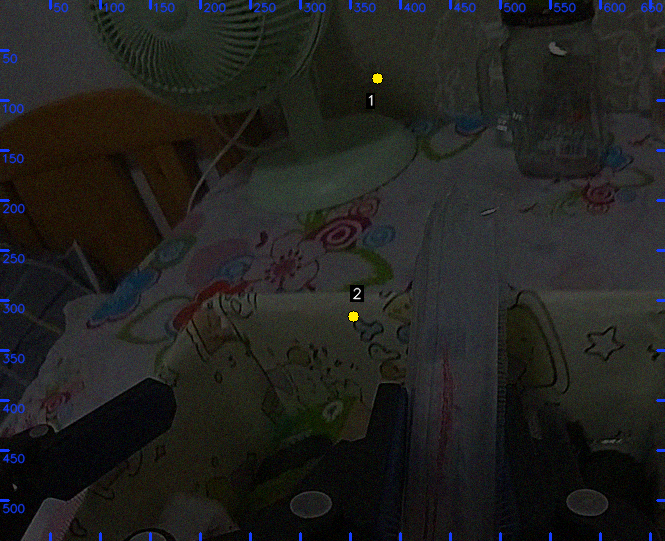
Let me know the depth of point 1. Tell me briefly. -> Around 562 millimetres.
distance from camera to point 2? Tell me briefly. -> 193 millimetres or so.
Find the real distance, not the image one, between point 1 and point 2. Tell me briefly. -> Around 434 millimetres, point to point.
